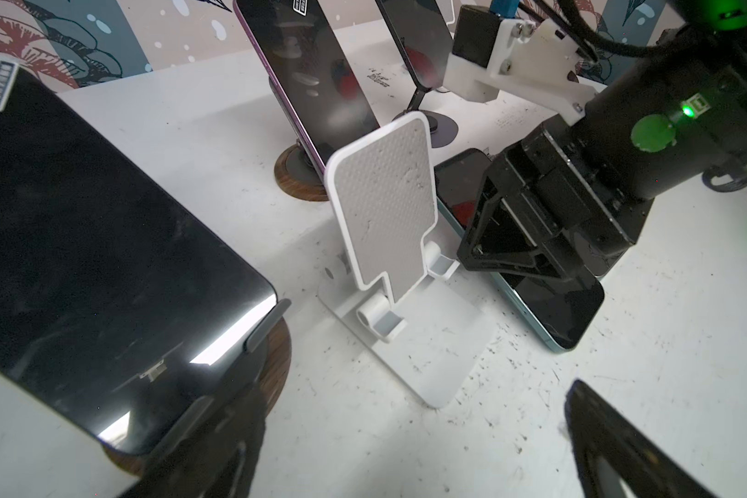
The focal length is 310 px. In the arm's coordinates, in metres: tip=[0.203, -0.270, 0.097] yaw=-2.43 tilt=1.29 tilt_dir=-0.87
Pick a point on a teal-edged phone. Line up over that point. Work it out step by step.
Teal-edged phone: pixel (556, 302)
Where the gripper would land: (399, 467)
Offset right in the picture ≈ 0.104 m
Offset up in the picture ≈ 0.082 m
Picture right, in the arm's axes = (cos(yaw), sin(yaw)) = (cos(-2.43), sin(-2.43)) = (-0.757, -0.653)
Picture up, in the arm's axes = (-sin(yaw), cos(yaw)) = (0.653, -0.757)
Move = offset right * picture right + offset up * picture up = 0.104 * (-0.757, -0.653) + 0.082 * (0.653, -0.757) = (-0.025, -0.130) m
New position = tip + move = (0.203, -0.270) + (-0.025, -0.130) = (0.178, -0.400) m
Distance to move = sqrt((-0.025)^2 + (-0.130)^2) = 0.132 m
Lined up before the move (within 0.02 m)? 0.132 >= 0.02, so no
